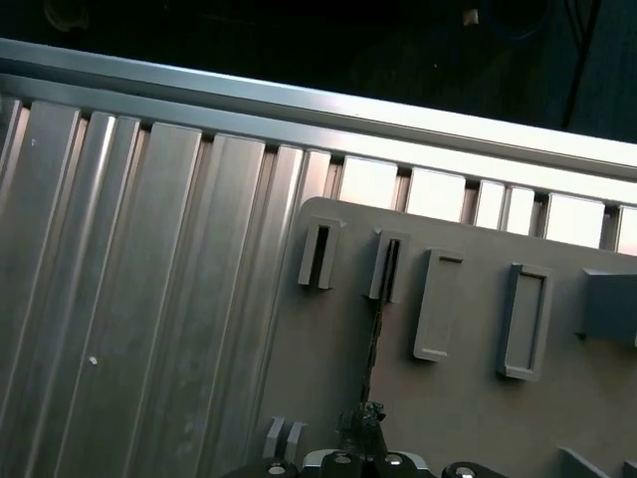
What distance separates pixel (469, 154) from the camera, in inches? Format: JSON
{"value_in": 8.9}

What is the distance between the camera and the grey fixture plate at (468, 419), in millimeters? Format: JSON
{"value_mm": 204}

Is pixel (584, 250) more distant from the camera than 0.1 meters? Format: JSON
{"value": true}

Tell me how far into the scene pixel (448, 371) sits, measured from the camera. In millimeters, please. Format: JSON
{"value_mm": 206}

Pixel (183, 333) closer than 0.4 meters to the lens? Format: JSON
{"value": true}

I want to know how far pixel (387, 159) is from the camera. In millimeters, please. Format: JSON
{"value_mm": 225}

